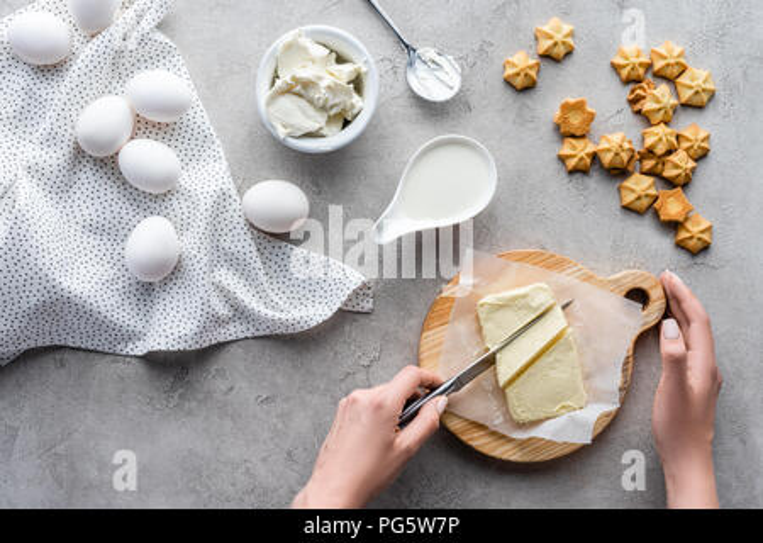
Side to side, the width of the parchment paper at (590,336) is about 149 millimetres.
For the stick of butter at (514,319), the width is 71 millimetres.
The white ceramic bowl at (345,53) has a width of 108 millimetres.
